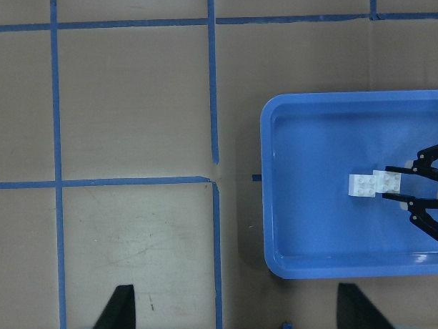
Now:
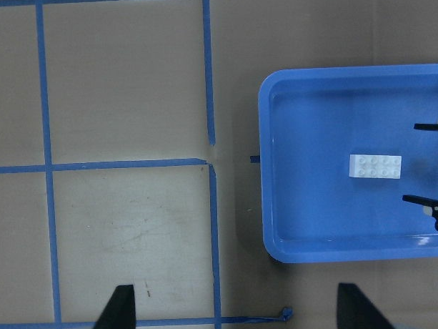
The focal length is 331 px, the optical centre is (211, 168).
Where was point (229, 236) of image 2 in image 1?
[231, 252]
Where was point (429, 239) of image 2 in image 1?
[426, 256]
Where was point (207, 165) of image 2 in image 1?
[211, 183]
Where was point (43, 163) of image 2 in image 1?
[53, 179]
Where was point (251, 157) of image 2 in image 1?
[253, 176]
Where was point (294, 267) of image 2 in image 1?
[295, 283]
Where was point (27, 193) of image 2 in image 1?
[37, 208]
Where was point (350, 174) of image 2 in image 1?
[349, 193]
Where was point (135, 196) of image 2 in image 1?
[141, 212]
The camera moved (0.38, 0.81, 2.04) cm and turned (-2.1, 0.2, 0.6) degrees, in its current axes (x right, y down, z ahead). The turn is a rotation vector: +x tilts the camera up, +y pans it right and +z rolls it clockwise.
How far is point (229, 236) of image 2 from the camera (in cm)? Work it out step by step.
Match in image 1: (231, 252)
Lens distortion: small
Without the rotation = (231, 252) rotated by (2.1, -0.2, -0.6) degrees = (230, 239)
Parallax in y = 239 - 236 = 3 px, too small to triangulate
Depth ≈ 49.1 cm
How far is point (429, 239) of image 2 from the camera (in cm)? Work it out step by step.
Match in image 1: (426, 256)
Lens distortion: small
Without the rotation = (426, 256) rotated by (2.1, -0.2, -0.6) degrees = (423, 241)
Parallax in x = 423 - 429 = -6 px, too small to triangulate
Depth ≈ 48.3 cm
